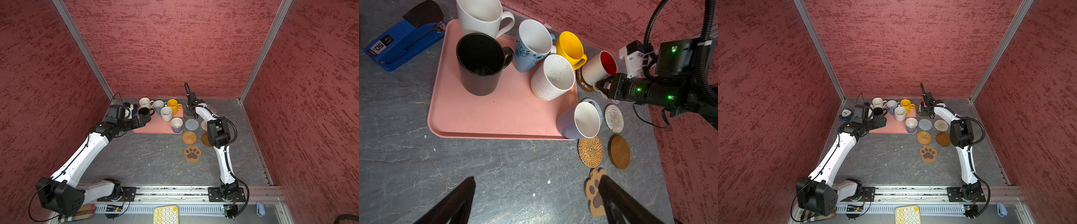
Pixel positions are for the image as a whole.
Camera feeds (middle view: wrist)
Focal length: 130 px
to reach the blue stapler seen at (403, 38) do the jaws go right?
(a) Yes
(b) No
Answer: b
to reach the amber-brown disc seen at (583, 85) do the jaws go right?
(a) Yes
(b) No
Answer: a
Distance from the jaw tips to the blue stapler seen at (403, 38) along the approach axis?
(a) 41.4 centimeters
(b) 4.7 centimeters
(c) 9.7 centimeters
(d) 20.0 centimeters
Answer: d
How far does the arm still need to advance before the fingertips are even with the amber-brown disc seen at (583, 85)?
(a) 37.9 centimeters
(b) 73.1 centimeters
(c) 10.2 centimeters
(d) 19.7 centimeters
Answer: a
